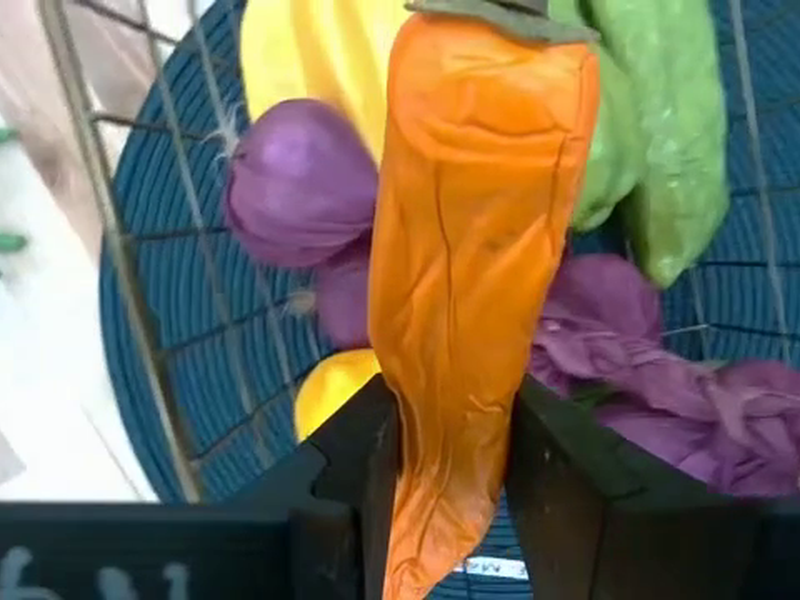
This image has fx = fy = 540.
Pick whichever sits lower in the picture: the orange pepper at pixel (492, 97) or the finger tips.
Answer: The finger tips.
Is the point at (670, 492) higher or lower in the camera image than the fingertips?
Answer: Lower.
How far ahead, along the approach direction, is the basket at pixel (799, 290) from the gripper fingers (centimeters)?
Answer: ~13.4 cm.
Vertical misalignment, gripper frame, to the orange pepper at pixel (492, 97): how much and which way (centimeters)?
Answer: Up by 5.6 cm.
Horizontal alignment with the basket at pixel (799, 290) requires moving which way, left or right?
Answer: Right.
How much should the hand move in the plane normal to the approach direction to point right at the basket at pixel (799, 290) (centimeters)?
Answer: Right by 17.4 cm and down by 2.4 cm.
